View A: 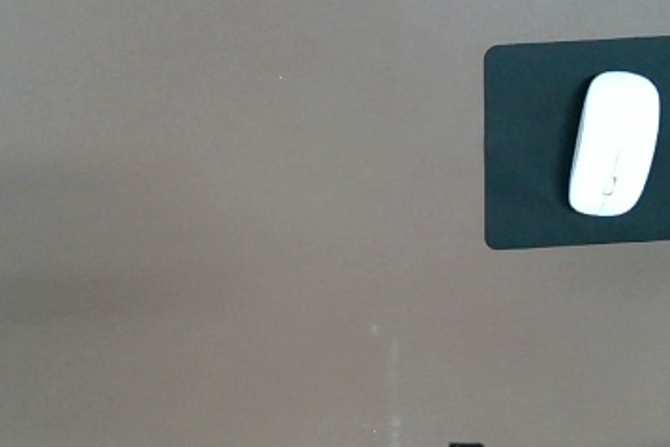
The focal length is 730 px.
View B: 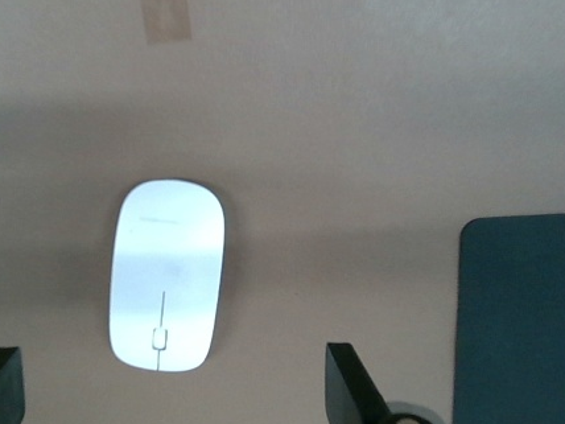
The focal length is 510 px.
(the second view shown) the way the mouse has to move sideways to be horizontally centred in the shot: right.
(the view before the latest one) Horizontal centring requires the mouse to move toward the left.
